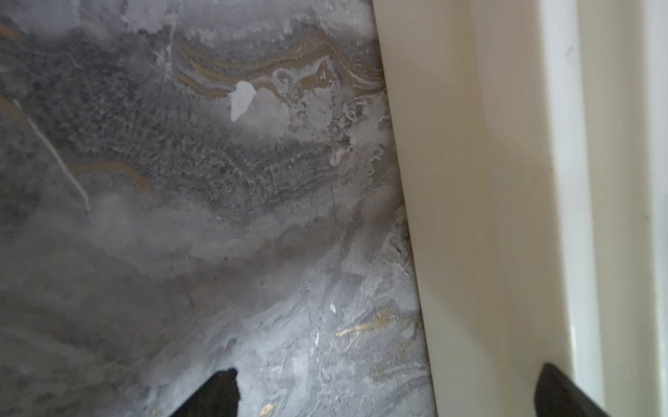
Along the viewing direction, how far away is the spot at pixel (228, 44)? I need it in m.
The spot at pixel (228, 44) sits about 0.115 meters away.

The spot at pixel (561, 415) and the spot at pixel (114, 57): which of them is farther from the lens?
The spot at pixel (114, 57).

Looking at this photo, what's the depth of the spot at pixel (330, 165)? I need it in m.
0.132 meters or so.

Quick one: depth of the spot at pixel (5, 102)? I need it in m.
Roughly 0.098 meters.

From this vantage point, how far off is the spot at pixel (203, 146)? I need it in m.
I'd estimate 0.115 meters.

Find the real distance, not the image one, between the spot at pixel (114, 57) and the spot at pixel (321, 319). I need it in m.
Best guess: 0.102 meters.

Can you measure the spot at pixel (5, 102) to the spot at pixel (561, 415)? I need it in m.
My estimate is 0.154 meters.

